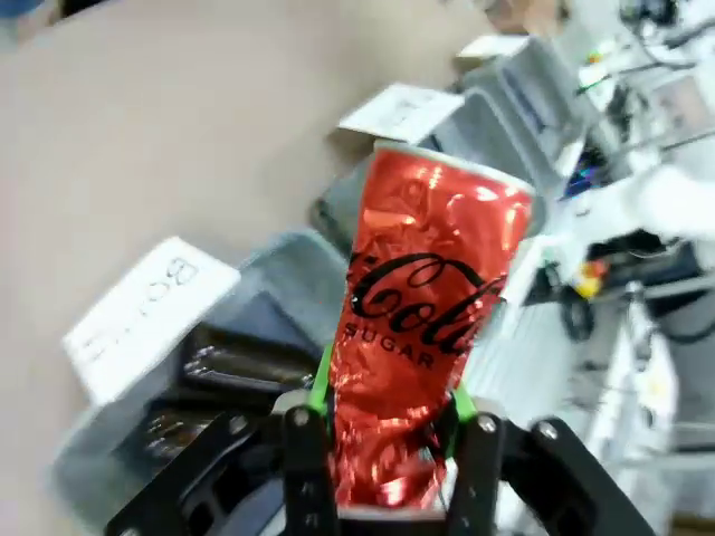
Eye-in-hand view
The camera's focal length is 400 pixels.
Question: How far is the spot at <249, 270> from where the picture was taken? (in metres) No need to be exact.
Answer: 0.39 m.

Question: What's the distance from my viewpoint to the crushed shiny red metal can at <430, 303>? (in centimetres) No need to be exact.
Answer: 12 cm.

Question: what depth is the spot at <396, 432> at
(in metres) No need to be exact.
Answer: 0.13 m.

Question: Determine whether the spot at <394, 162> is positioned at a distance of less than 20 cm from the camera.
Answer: Yes.

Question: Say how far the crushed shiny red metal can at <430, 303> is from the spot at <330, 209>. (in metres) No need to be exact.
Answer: 0.32 m.

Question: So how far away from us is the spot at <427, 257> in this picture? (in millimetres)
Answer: 114 mm.

